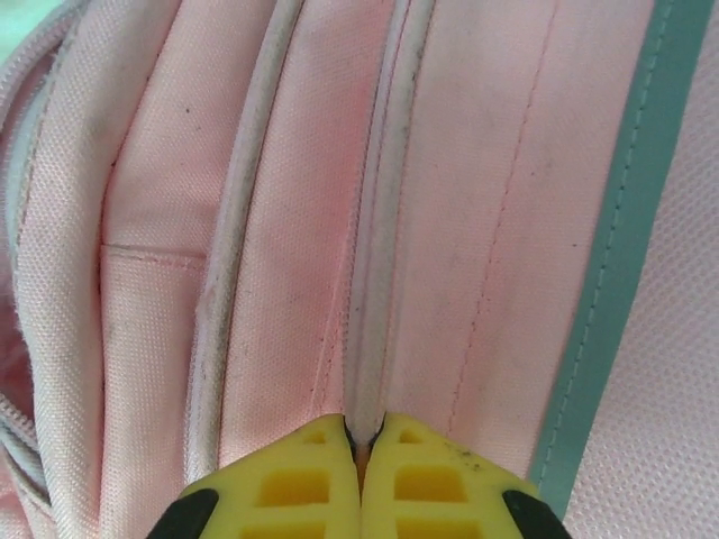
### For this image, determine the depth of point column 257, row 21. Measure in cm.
Point column 257, row 21 sits about 9.2 cm away.

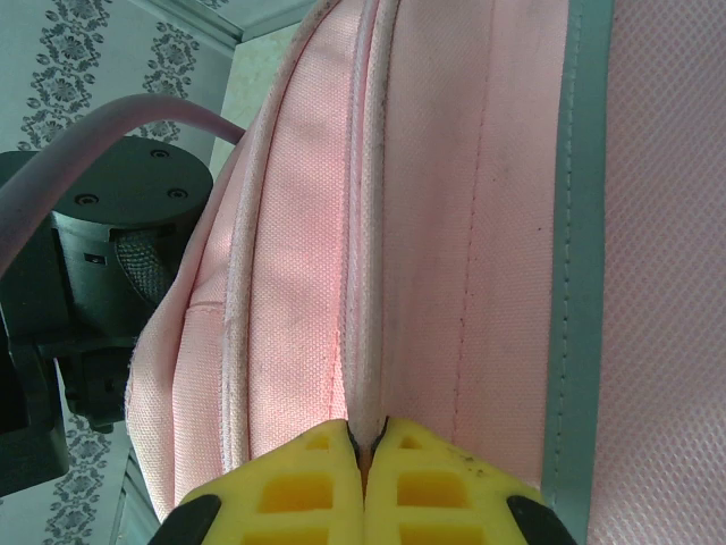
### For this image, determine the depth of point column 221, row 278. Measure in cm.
Point column 221, row 278 sits about 13.1 cm away.

